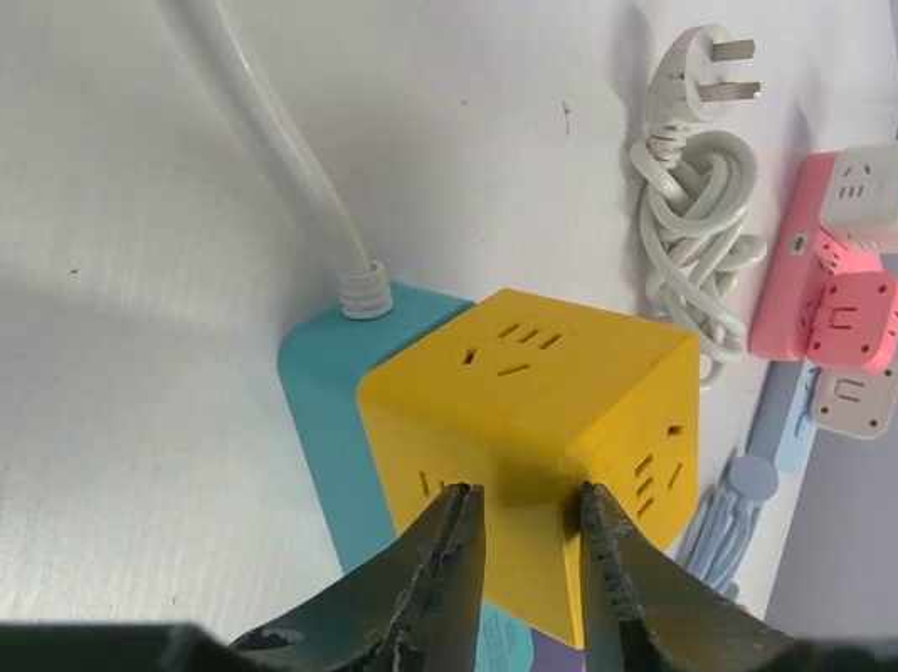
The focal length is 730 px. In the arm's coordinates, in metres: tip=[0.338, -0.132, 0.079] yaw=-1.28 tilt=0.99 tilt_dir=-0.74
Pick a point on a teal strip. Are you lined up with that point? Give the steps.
Teal strip: pixel (325, 422)
Spot straight below the gripper: (508, 492)
Gap right in the picture ≈ 0.006 m (as if seen from straight overhead; perspective puts the point's pixel left of the landing spot)
Gap up in the picture ≈ -0.007 m (as if seen from straight overhead; perspective puts the point's pixel above the landing spot)
Picture right, in the arm's axes = (cos(yaw), sin(yaw)) = (cos(-1.28), sin(-1.28)) = (0.287, -0.958)
Picture up, in the arm's axes = (-sin(yaw), cos(yaw)) = (0.958, 0.287)
Move = gap right × picture right + gap up × picture up = 0.006 × (0.287, -0.958) + (-0.007) × (0.958, 0.287) = (-0.005, -0.008) m
Goal = tip + move = (0.338, -0.132) + (-0.005, -0.008) = (0.333, -0.140) m
Distance to move = √((-0.005)² + (-0.008)²) = 0.009 m
Lined up (within 0.02 m)? 0.009 < 0.02, so yes
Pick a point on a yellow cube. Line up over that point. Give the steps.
Yellow cube: pixel (535, 404)
Spot straight below the gripper: (508, 492)
Gap right in the picture ≈ 0.016 m
Gap up in the picture ≈ 0.013 m
Picture right, in the arm's axes = (cos(yaw), sin(yaw)) = (cos(-1.28), sin(-1.28)) = (0.287, -0.958)
Picture up, in the arm's axes = (-sin(yaw), cos(yaw)) = (0.958, 0.287)
Move = gap right × picture right + gap up × picture up = 0.016 × (0.287, -0.958) + 0.013 × (0.958, 0.287) = (0.017, -0.012) m
Goal = tip + move = (0.338, -0.132) + (0.017, -0.012) = (0.355, -0.144) m
Distance to move = √(0.017² + (-0.012)²) = 0.021 m
Already lined up (within 0.02 m)? 0.021 ≥ 0.02, so no
